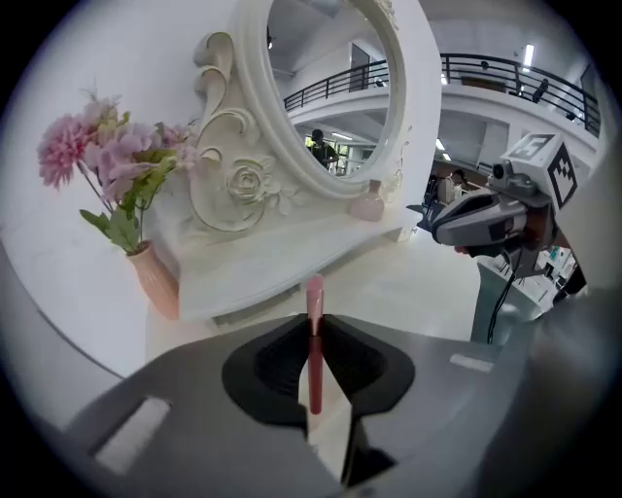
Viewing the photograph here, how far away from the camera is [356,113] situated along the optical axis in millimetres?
3209

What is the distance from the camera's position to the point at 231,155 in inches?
6.91

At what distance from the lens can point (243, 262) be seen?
0.649 feet

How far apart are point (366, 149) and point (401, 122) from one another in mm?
4511

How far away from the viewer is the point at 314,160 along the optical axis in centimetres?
25.0

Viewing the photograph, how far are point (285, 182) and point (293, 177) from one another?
19 millimetres

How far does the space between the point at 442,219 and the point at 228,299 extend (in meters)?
0.255

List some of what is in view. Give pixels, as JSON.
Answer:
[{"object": "stick", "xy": [314, 327]}]

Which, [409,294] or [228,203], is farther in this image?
[409,294]

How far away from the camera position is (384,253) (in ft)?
1.375

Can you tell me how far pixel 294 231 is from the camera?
0.941 feet

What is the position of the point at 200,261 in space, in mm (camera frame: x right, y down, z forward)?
(-166, 21, 185)

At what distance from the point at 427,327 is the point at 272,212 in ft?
1.191

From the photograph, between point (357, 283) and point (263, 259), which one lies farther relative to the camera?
point (357, 283)

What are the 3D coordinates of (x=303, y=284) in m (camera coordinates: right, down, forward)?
(-0.016, 0.066, 0.253)

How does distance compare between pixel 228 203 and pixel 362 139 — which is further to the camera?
pixel 362 139

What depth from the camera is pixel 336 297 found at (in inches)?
10.79

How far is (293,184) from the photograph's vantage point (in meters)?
0.264
